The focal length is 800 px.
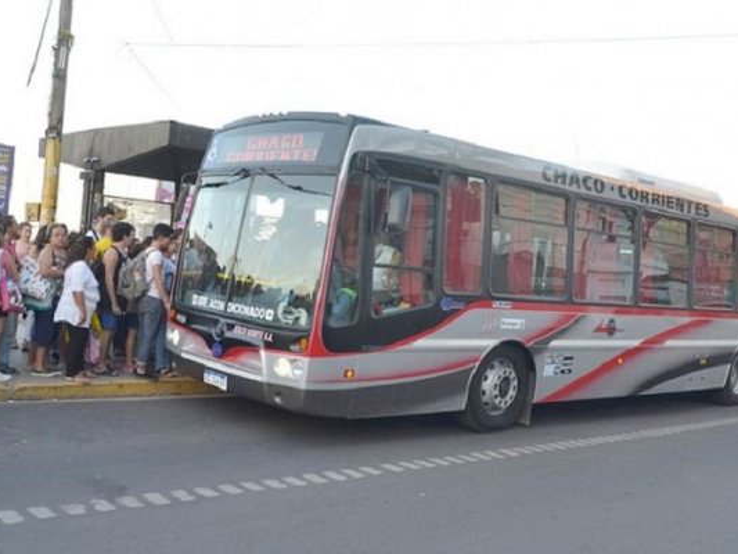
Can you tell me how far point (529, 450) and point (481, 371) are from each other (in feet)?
2.86

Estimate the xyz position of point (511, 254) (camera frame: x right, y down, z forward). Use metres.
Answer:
(1.43, -0.23, 7.99)

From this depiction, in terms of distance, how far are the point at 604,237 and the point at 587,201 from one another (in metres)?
0.50

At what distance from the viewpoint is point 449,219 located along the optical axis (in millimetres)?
7435

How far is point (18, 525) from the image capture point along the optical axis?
456 centimetres

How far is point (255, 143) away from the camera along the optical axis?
7599 millimetres

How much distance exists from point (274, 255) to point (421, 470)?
2.23 m

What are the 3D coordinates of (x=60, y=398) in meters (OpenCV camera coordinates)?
(-3.05, 1.20, 7.95)

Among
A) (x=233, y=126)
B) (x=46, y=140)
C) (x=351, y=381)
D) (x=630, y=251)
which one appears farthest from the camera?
(x=46, y=140)

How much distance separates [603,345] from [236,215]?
14.6 ft

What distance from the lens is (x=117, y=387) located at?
8.33 meters

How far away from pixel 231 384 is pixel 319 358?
104cm

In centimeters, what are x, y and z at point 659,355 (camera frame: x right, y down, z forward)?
(364, 98, 993)

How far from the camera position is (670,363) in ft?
33.2

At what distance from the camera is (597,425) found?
30.1 feet

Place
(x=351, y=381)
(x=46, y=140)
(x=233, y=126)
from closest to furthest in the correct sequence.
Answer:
(x=351, y=381), (x=233, y=126), (x=46, y=140)

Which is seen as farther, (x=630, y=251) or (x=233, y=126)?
(x=630, y=251)

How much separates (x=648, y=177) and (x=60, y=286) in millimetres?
7156

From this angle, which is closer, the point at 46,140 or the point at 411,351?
the point at 411,351

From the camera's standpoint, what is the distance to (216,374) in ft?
23.9

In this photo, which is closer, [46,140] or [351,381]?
[351,381]

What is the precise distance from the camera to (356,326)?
22.1ft

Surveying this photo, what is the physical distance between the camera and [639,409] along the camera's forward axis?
35.4 ft
